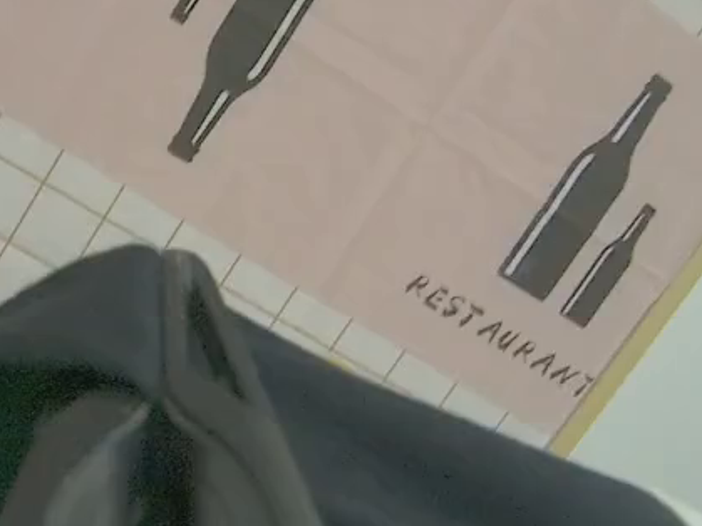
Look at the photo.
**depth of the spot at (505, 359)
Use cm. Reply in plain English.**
About 66.4 centimetres from the camera.

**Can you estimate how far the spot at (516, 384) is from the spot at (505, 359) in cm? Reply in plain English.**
Around 2.3 centimetres, point to point.

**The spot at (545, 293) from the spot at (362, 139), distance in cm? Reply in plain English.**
approx 18.1 centimetres

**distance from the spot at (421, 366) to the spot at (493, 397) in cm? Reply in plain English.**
Approximately 6.3 centimetres.

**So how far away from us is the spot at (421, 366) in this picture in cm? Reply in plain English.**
I'd estimate 64.6 centimetres.

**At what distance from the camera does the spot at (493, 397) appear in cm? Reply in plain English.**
That's 67.0 centimetres.

